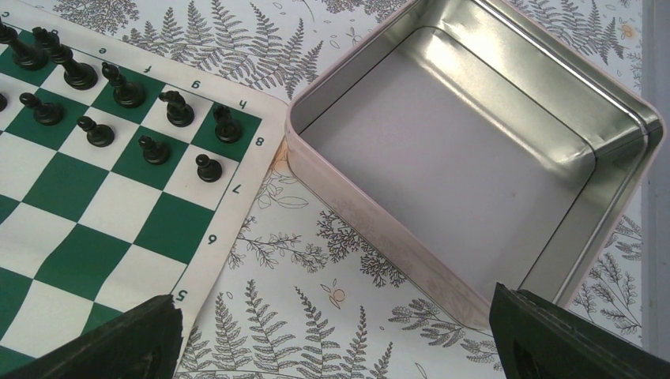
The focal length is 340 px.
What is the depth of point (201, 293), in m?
0.203
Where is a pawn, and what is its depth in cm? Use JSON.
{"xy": [99, 132], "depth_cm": 21.8}
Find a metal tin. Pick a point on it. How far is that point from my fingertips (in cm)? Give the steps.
Where the fingertips would meet: at (343, 313), depth: about 9.5 cm
Metal tin: at (473, 145), depth: about 25.9 cm
Forward = object depth - fingertip depth = 25.9 - 9.5 = 16.4 cm
Right of the fingertips: about 10.3 cm
Down from the fingertips: about -7.0 cm
Straight-line distance = sqrt(forward^2 + right^2 + down^2) = sqrt(16.4^2 + 10.3^2 + (-7.0)^2) = 20.6 cm
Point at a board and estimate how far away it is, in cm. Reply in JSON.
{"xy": [119, 228], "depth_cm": 20.9}
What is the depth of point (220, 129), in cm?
22.5
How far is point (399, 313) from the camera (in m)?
0.215
